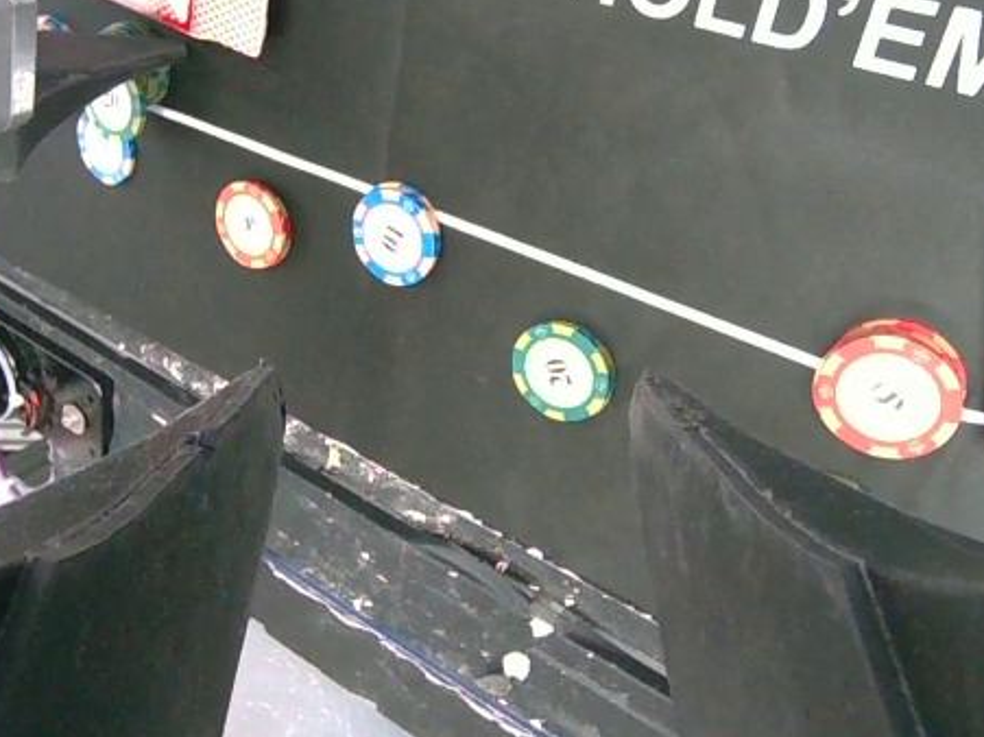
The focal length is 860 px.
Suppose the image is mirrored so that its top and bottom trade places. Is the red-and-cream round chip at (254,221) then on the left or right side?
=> Left.
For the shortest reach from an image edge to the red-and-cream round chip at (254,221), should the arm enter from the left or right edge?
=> Left.
